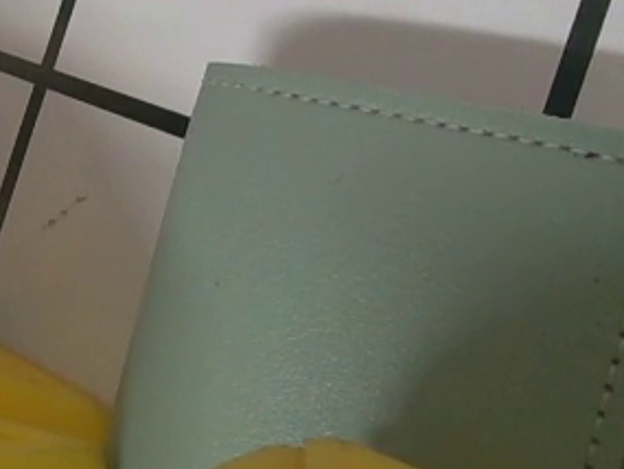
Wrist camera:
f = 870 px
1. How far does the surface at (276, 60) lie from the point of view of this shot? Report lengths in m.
0.141 metres.
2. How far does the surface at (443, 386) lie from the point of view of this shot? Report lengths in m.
0.097 metres.
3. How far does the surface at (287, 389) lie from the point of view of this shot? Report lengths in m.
0.106 metres.
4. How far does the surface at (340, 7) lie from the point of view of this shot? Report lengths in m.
0.136 metres.
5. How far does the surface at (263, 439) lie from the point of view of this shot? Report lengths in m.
0.107 metres.
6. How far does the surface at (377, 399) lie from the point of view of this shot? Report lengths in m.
0.100 metres.
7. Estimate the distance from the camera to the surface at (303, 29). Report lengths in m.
0.139 metres.
